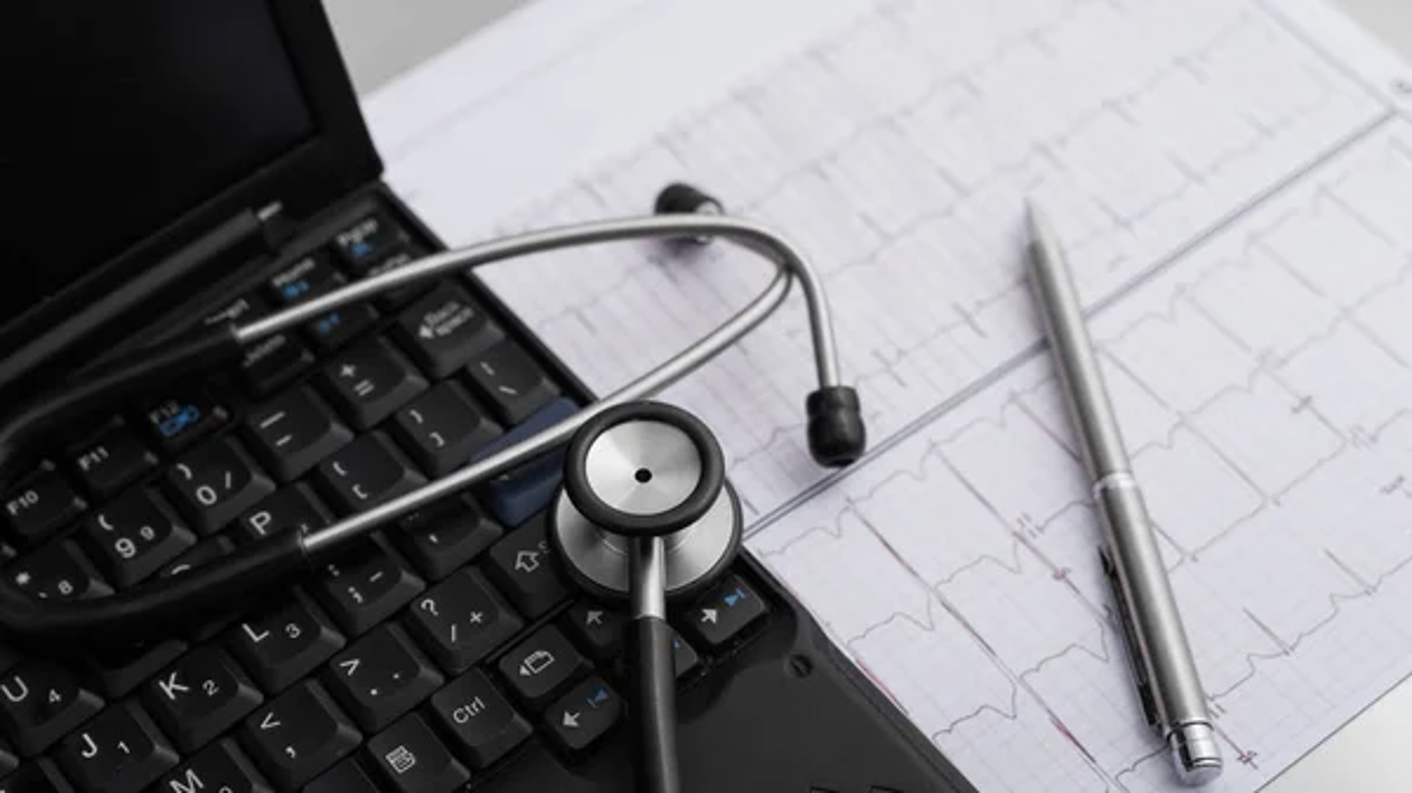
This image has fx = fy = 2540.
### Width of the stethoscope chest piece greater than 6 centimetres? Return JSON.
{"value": false}

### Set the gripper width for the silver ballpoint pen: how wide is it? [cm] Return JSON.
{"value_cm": 0.9}

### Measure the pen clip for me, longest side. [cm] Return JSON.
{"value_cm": 3.8}

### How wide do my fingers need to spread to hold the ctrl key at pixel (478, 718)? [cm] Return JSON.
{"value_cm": 1.7}

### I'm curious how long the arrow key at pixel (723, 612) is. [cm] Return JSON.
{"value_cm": 1.5}

